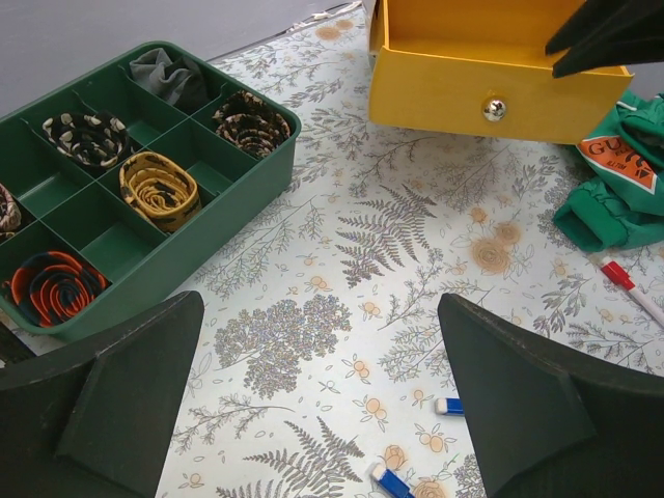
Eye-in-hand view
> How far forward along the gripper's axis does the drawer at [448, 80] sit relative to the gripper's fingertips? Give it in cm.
26.4 cm
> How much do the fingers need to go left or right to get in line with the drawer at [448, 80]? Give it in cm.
11.0 cm right
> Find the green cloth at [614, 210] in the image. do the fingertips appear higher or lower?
lower
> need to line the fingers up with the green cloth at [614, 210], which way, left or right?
right
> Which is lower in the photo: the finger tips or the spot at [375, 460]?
the spot at [375, 460]
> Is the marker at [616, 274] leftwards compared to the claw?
no
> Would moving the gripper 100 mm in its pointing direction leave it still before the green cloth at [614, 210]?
yes
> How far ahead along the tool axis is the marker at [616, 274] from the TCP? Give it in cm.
18.0 cm
